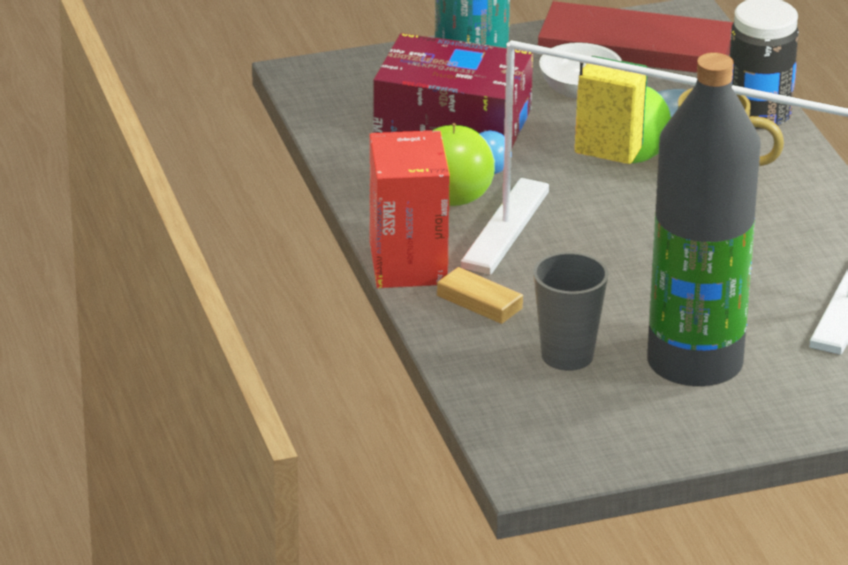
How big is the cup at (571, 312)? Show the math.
Actual size: about 10.7 cm
Edge pixels: (571, 252), (571, 370)
Size in the image = 370 - 252 = 118 px
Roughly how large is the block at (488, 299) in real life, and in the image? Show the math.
Actual size: about 7.9 cm
Edge pixels: (442, 279), (517, 311)
Size in the image = sqrt((517 - 442)^2 + (311 - 279)^2) = 82 px
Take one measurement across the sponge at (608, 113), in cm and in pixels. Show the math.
Actual size: about 6.3 cm
Edge pixels: (577, 111), (644, 116)
Size in the image = sqrt((644 - 577)^2 + (116 - 111)^2) = 67 px
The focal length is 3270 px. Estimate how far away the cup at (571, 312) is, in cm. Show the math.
Distance from the camera = focal length * actual size / size in the image = 3270 * 10.7 / 118 = 296.5 cm
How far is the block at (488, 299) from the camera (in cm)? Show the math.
Distance from the camera = focal length * actual size / size in the image = 3270 * 7.9 / 82 = 315.0 cm
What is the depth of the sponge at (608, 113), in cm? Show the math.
Distance from the camera = focal length * actual size / size in the image = 3270 * 6.3 / 67 = 307.5 cm
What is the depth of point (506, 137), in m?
3.084
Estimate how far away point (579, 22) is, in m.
3.447
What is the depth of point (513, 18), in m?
4.822
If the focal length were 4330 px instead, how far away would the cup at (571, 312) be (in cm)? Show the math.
Distance from the camera = focal length * actual size / size in the image = 4330 * 10.7 / 118 = 392.6 cm
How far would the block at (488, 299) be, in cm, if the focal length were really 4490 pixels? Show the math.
Distance from the camera = focal length * actual size / size in the image = 4490 * 7.9 / 82 = 432.6 cm
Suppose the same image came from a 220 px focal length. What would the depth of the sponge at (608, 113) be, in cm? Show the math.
Distance from the camera = focal length * actual size / size in the image = 220 * 6.3 / 67 = 20.7 cm
